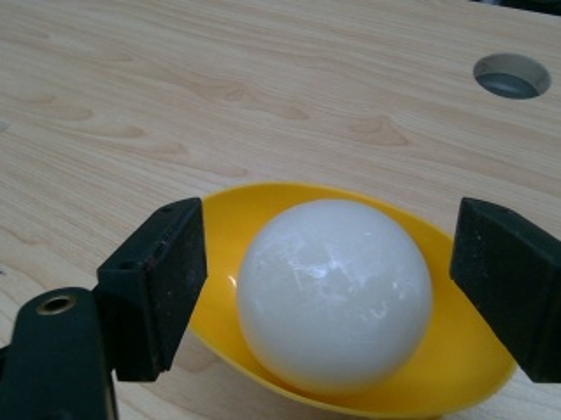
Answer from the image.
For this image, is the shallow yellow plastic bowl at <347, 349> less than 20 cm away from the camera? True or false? True.
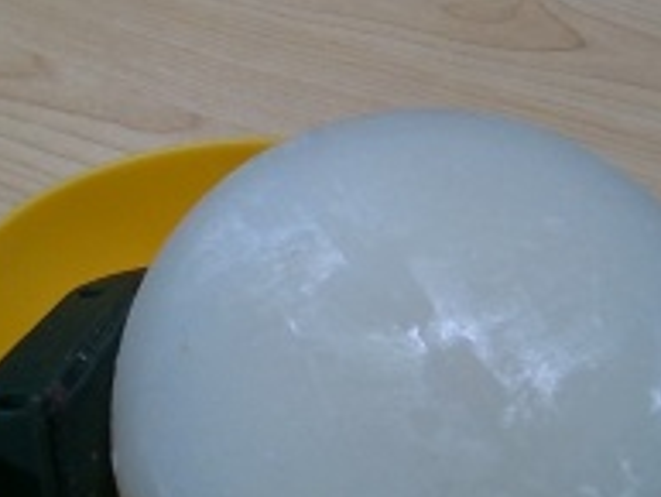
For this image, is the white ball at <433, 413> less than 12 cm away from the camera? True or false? True.
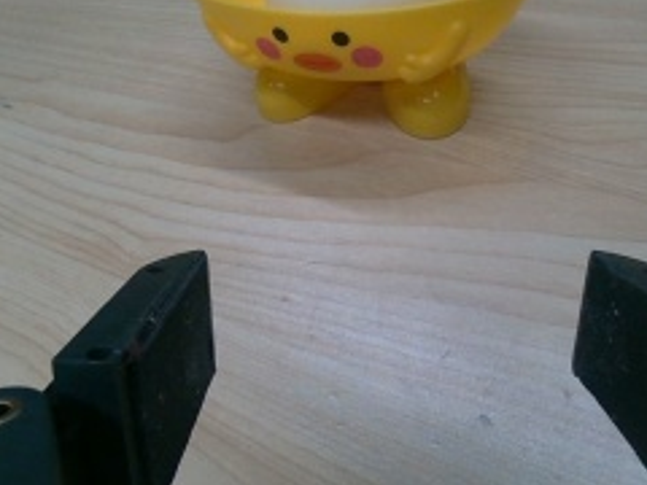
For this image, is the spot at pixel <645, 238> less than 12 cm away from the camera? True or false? False.
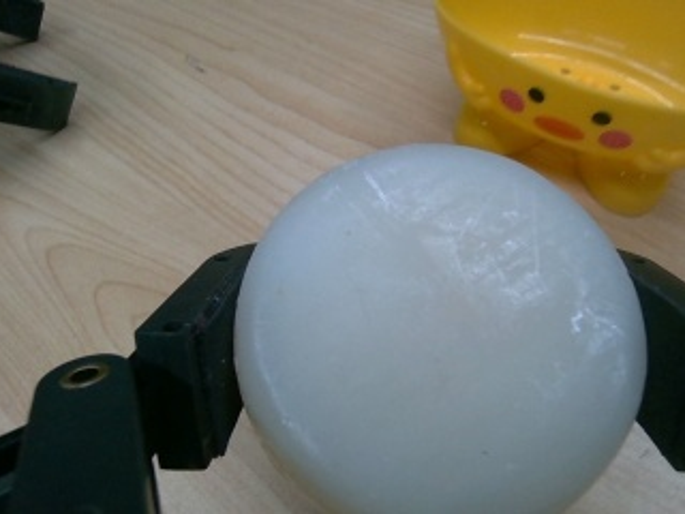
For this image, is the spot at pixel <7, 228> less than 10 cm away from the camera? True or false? False.
